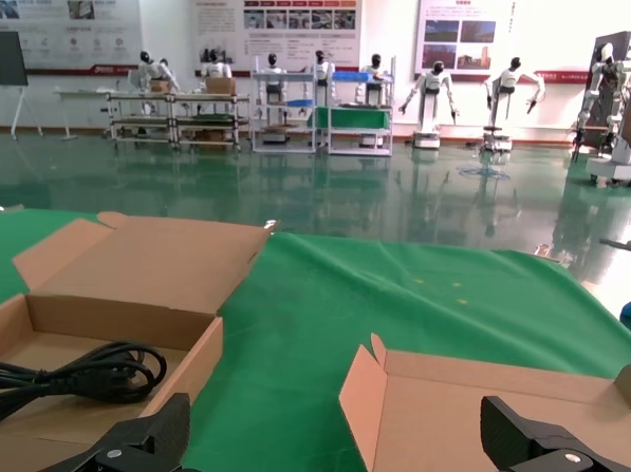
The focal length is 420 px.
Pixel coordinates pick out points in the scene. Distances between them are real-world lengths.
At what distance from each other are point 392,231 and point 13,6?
4.836 meters

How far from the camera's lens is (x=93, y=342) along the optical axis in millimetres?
479

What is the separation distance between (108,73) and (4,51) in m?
1.006

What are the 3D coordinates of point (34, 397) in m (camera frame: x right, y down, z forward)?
(-0.250, 0.144, 0.369)

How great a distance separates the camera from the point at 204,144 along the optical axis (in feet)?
14.209

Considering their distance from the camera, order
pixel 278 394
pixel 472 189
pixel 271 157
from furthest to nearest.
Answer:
pixel 271 157 → pixel 472 189 → pixel 278 394

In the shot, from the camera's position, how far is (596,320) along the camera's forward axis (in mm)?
567

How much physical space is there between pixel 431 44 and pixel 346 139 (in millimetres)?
1383

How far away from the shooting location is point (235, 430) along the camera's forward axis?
1.250 feet

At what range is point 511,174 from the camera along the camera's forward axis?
147.58 inches

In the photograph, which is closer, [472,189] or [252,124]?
[472,189]

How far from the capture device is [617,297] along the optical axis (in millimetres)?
1879

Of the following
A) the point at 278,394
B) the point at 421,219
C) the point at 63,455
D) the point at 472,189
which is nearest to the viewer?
the point at 63,455

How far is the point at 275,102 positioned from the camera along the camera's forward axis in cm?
427.3

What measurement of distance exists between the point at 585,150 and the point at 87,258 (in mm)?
4967

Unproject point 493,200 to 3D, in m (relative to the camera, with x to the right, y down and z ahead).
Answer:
(1.377, -0.279, 3.180)

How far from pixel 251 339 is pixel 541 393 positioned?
0.332 metres

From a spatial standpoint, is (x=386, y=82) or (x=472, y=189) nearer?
(x=472, y=189)

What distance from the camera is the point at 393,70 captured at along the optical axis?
4.241 metres

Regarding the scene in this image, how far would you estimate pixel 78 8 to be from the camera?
4.446m

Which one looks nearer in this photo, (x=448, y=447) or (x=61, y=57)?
(x=448, y=447)

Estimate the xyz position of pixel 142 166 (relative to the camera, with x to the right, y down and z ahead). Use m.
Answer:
(-1.505, -0.607, 3.608)

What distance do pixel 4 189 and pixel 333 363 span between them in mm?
3251
